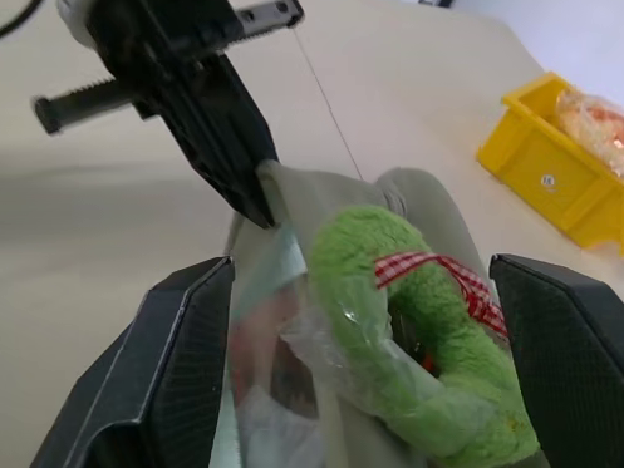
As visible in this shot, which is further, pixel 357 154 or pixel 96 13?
pixel 357 154

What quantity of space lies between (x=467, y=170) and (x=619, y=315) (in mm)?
468

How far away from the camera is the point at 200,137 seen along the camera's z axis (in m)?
0.200

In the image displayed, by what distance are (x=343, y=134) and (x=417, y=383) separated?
0.383 metres

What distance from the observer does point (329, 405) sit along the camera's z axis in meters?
0.128

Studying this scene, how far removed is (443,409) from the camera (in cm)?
11.9

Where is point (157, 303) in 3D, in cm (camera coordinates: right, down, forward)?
(-2.3, 1.1, 7.5)

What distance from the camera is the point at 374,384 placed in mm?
122

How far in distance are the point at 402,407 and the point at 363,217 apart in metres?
0.053

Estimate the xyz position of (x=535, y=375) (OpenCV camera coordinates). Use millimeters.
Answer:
(37, 24, 81)

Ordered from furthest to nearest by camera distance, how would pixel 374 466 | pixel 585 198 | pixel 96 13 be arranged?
1. pixel 585 198
2. pixel 96 13
3. pixel 374 466

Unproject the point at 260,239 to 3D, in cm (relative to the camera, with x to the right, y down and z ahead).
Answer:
(-2.2, 0.2, 21.4)

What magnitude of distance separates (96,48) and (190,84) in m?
0.047

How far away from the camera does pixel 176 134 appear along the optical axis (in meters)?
0.211

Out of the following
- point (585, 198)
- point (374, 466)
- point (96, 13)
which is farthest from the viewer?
point (585, 198)

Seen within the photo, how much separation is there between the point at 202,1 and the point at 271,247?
0.320 ft

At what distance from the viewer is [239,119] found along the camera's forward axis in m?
0.206

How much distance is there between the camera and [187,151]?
0.210m

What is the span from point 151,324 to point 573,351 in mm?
60

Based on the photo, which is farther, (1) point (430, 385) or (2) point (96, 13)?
(2) point (96, 13)

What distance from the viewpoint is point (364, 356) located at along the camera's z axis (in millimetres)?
122

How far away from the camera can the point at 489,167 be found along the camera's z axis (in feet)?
1.684

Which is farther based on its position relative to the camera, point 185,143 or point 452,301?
point 185,143
